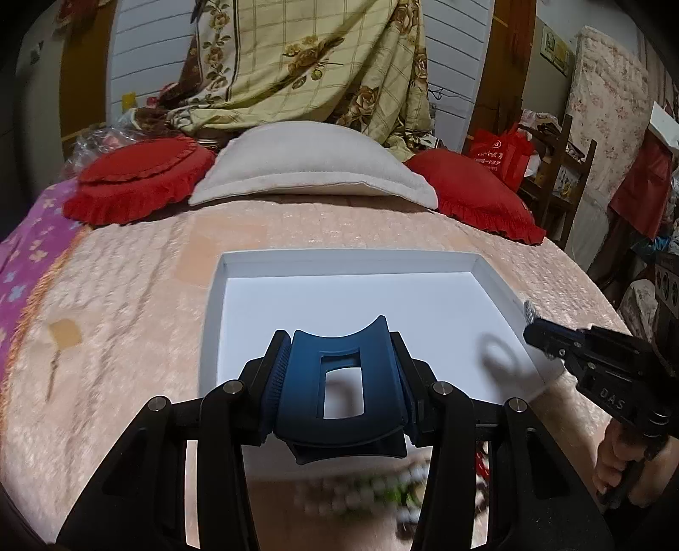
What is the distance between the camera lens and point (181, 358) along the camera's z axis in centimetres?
18.8

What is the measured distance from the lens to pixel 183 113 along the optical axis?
624 millimetres

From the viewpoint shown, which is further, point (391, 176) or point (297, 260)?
point (391, 176)

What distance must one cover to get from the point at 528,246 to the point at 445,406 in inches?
23.48

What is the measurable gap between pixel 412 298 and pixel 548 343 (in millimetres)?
164

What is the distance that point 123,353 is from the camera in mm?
170

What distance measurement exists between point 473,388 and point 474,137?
1.40 m

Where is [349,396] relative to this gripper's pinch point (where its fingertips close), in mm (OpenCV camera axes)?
(11, 58, 59)

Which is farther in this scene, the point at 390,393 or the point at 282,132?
the point at 282,132

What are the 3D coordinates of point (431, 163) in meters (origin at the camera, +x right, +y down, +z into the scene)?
(0.235, -0.282, 0.571)

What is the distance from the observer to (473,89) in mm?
948

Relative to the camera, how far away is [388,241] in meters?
0.38

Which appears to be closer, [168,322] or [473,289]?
[168,322]

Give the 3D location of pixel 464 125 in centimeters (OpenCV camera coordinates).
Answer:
(68.1, -81.1, 109.2)

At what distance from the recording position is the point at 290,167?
0.39m

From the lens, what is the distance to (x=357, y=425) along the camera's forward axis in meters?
0.08

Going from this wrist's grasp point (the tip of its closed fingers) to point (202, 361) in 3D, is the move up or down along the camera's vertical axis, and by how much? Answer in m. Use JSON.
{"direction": "down", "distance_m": 0.024}

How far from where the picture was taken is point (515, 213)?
0.49 meters

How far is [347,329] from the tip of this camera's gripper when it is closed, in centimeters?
11.4

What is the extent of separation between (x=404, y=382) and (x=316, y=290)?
7.72 inches

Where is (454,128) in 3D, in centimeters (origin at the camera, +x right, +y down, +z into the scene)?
(61.9, -78.1, 110.2)

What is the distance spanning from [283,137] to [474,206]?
1.359 feet

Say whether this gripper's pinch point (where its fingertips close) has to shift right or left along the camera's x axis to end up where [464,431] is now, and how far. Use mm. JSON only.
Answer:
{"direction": "right", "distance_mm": 36}

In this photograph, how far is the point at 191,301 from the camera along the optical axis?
0.24 metres

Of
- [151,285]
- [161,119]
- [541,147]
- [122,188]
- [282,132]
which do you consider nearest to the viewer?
[151,285]

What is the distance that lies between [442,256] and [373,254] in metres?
0.10

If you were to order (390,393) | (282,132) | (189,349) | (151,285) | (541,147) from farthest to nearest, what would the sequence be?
(541,147) → (282,132) → (151,285) → (189,349) → (390,393)
